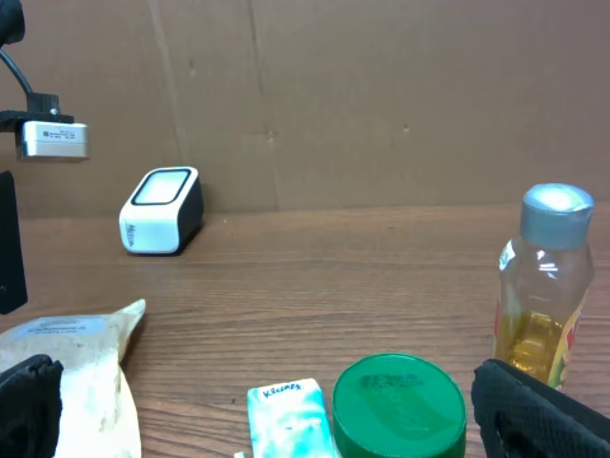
Query: Depth estimate for the scanner at (160, 210), please.
Result: Approximately 21.0 in.
Query: Depth estimate for the point at (577, 210), please.
Result: Approximately 8.3 in.
Query: Depth estimate for the point at (280, 289), please.
Result: Approximately 17.9 in.
Query: Depth estimate for the point at (173, 214), please.
Result: Approximately 20.8 in.
Query: Depth estimate for the point at (168, 434), please.
Result: Approximately 11.6 in.
Query: Depth estimate for the point at (353, 112), please.
Result: Approximately 22.5 in.
Query: Determine the distance from the point at (353, 112) to the scanner at (160, 210).
Result: Straight line: 11.6 in.
Query: Depth check: which is nearer the camera, the point at (519, 339) or the point at (88, 330)?
Result: Looks like the point at (519, 339).
